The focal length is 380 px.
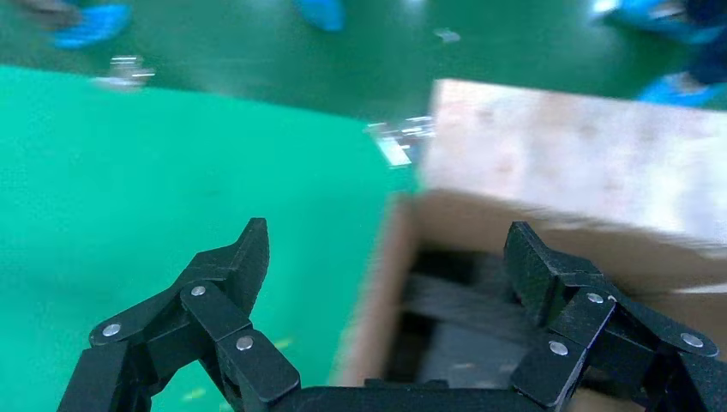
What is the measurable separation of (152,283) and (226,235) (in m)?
0.13

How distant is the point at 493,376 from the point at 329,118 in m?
0.41

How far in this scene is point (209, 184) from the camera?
22.42 inches

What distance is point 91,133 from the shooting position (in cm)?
63.3

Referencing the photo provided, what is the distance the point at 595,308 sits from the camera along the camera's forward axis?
0.318 ft

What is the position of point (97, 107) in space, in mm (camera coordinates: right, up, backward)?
(-466, 178, -643)

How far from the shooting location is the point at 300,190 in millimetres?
541

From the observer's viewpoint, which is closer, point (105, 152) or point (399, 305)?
point (399, 305)

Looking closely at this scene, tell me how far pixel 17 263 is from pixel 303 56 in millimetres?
576

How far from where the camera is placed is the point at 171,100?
2.033ft

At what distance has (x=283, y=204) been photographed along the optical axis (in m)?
0.54

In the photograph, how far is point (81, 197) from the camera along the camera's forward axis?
1.993ft

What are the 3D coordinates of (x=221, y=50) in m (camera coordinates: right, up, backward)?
(-0.254, 0.281, -0.653)

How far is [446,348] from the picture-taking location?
47.4 centimetres

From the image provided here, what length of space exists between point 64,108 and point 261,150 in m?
0.39

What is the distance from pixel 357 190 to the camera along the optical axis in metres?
0.53

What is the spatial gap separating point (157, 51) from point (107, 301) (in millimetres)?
440

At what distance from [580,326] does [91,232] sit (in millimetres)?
700

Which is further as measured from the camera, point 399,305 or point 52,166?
point 52,166

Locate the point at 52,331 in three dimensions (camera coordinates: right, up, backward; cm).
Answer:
(-48.0, -18.6, -56.7)
